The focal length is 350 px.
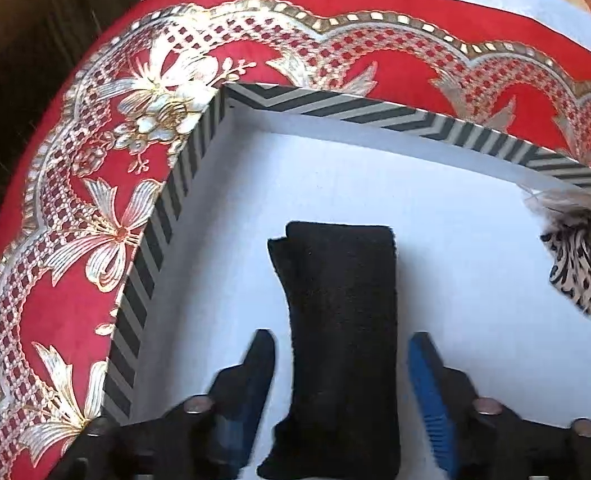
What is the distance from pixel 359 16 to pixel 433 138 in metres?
0.12

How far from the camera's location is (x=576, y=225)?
158mm

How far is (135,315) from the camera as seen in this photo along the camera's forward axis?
0.12 metres

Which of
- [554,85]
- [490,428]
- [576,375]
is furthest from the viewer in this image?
[554,85]

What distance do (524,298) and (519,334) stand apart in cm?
2.1

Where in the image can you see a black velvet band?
(340, 341)

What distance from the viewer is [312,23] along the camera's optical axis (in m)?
0.21

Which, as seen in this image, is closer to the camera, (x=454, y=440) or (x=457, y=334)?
(x=454, y=440)

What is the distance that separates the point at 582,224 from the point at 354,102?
15.5 cm

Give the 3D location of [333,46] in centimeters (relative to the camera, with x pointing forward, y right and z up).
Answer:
(20.6, 2.2, 13.0)

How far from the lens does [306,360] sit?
0.12 meters

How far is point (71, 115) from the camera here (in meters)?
0.21

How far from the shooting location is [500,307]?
0.494ft

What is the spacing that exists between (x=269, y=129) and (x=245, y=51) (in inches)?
2.89

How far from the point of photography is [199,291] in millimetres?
153

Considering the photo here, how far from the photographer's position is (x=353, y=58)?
20.5 cm

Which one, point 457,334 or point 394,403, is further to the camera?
point 457,334

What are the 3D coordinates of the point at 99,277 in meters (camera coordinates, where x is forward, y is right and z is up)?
(0.161, -0.104, -0.018)
